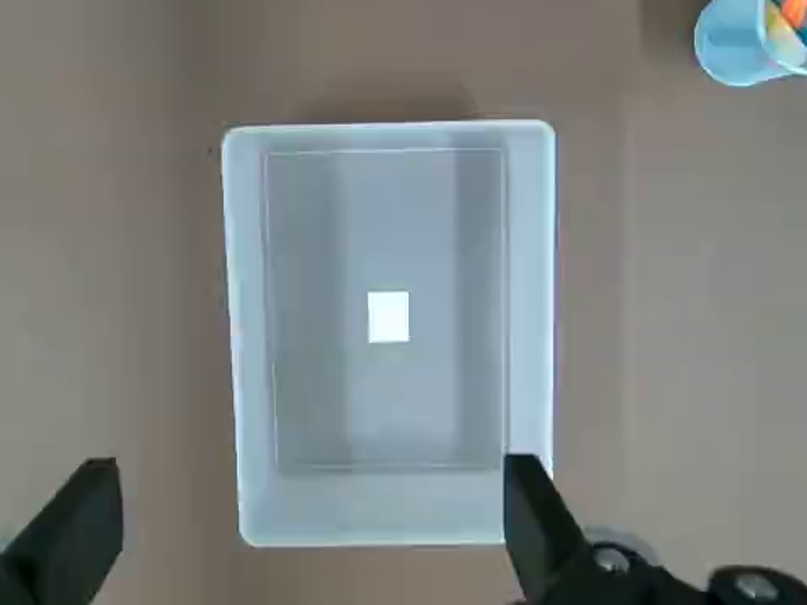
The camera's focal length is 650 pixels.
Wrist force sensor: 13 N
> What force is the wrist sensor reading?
13 N
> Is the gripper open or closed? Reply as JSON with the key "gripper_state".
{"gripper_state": "open"}
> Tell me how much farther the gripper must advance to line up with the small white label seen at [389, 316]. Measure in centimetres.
Estimated 42 centimetres.
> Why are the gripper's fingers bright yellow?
The gripper's fingers are black, not yellow.
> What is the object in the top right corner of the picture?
A light blue cup
